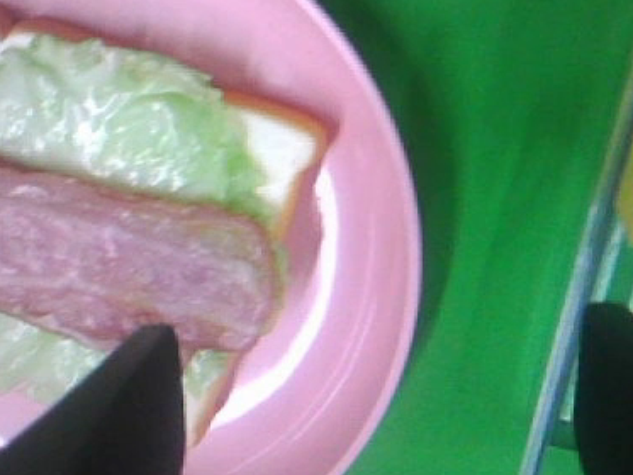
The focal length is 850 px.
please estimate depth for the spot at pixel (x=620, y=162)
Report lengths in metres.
0.253
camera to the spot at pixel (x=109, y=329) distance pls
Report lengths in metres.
0.258
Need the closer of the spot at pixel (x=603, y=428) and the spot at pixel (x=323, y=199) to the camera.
spot at pixel (x=603, y=428)
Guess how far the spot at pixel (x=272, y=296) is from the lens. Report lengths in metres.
0.253
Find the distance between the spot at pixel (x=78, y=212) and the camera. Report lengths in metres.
0.250
